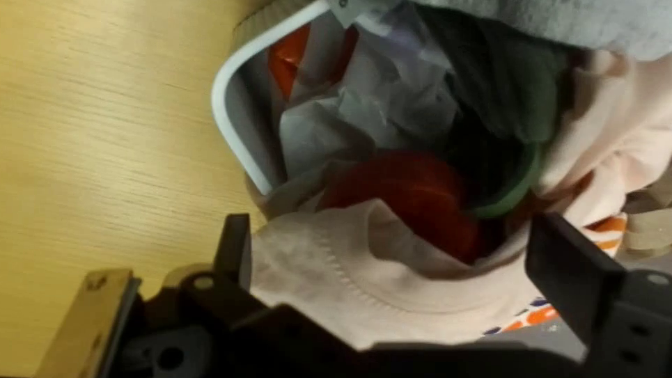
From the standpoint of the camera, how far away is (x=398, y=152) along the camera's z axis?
20.9 cm

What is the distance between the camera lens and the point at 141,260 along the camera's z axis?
406 mm

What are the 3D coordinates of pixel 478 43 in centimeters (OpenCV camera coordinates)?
(5.1, -5.2, 18.6)

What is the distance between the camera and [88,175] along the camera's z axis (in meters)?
0.370

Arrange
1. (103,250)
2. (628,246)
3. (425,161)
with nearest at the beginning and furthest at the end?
(425,161) < (628,246) < (103,250)

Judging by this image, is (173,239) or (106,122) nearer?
(106,122)

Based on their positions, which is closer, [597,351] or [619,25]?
[597,351]

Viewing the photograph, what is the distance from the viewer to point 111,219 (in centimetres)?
38.7

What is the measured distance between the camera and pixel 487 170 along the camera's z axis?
199mm

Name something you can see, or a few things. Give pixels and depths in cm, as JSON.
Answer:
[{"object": "pale pink printed shirt", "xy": [412, 303], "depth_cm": 17.0}]

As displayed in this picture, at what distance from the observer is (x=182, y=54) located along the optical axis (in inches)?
13.71

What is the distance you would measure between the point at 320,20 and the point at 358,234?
126 millimetres

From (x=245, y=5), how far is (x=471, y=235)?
238 mm

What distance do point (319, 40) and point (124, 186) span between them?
0.211 m

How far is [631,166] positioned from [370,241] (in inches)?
4.10

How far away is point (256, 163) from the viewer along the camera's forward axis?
22.0 cm

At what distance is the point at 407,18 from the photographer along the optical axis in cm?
20.0

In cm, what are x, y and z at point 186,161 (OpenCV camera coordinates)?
(-11.4, -2.1, 38.0)
